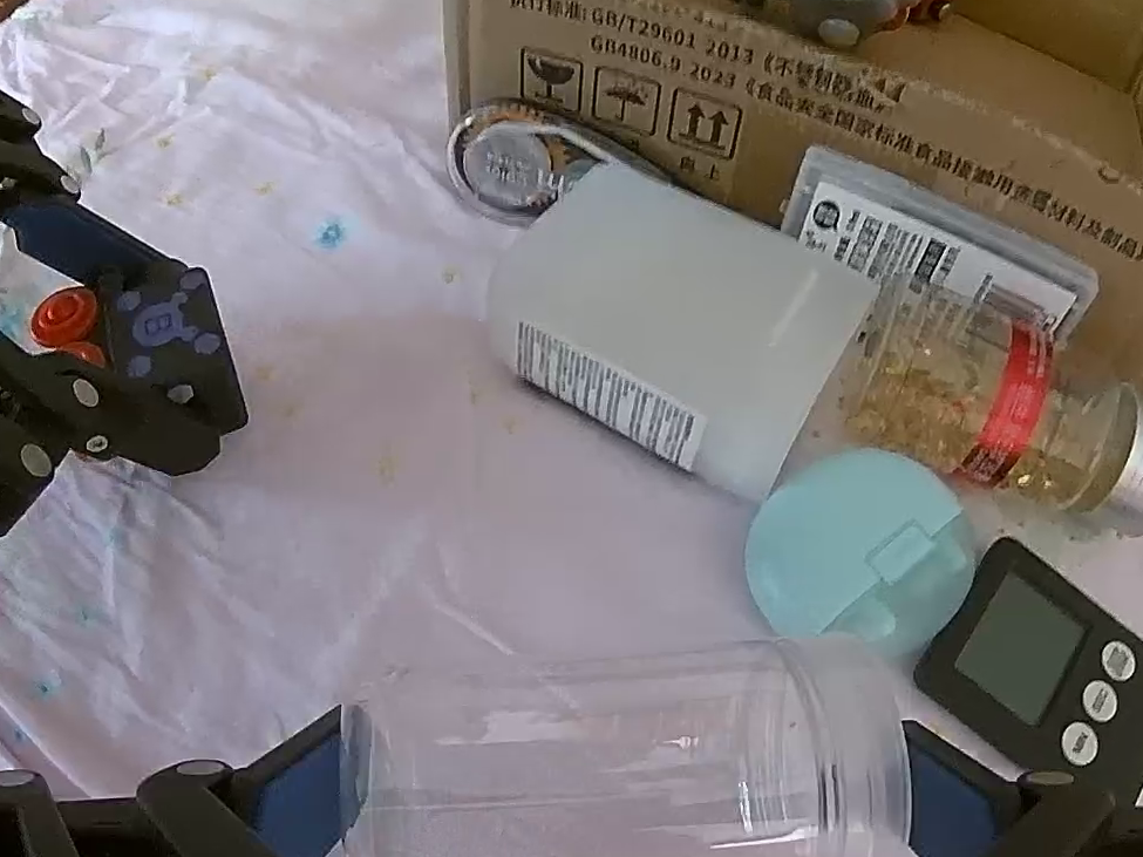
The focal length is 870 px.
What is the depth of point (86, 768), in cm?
16.3
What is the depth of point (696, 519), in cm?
21.5
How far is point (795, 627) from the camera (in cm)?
19.1
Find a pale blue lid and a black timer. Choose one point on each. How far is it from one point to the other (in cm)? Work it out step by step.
Pale blue lid: at (864, 545), depth ≈ 19.2 cm
Black timer: at (1033, 667), depth ≈ 19.7 cm
Offset across the image ≈ 5.6 cm
Depth offset = 19.7 − 19.2 = 0.5 cm
Straight-line distance = √(offset across the image² + depth offset²) = √(5.6² + 0.5²) = 5.6 cm
